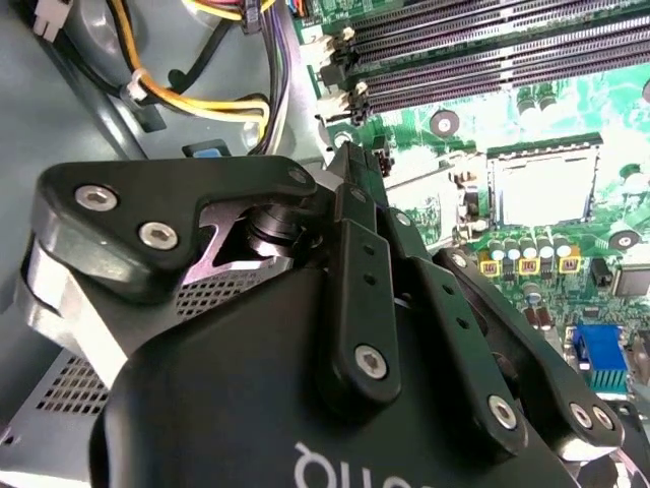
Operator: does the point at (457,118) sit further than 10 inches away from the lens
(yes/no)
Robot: no
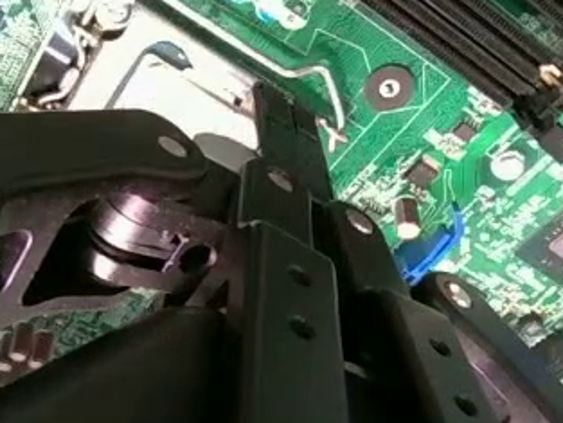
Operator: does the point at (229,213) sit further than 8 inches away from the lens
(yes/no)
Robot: no
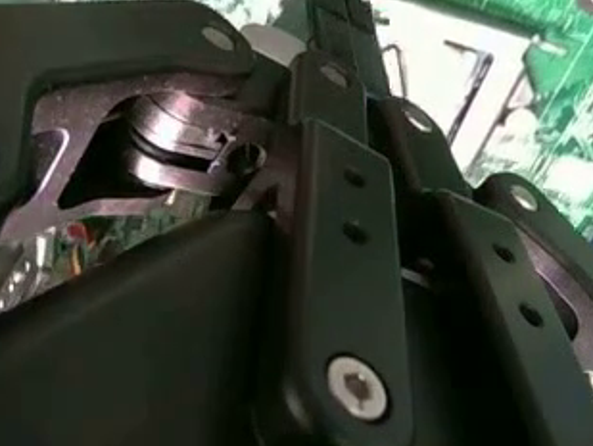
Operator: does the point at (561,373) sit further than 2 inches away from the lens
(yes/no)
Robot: yes
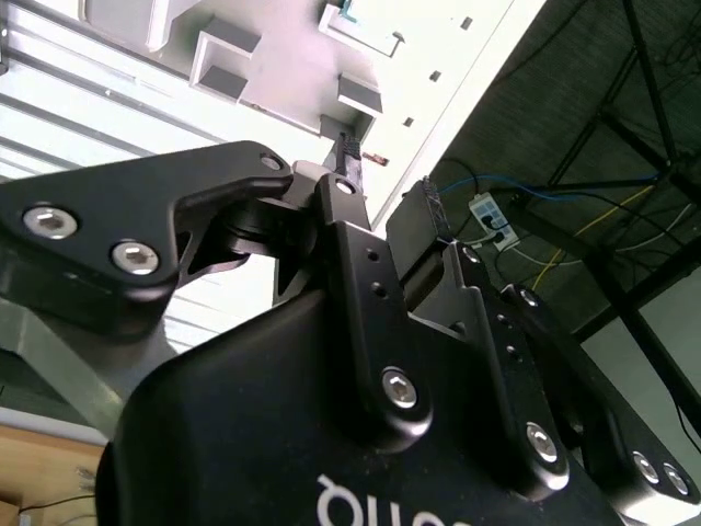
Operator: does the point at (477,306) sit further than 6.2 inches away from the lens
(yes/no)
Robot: no
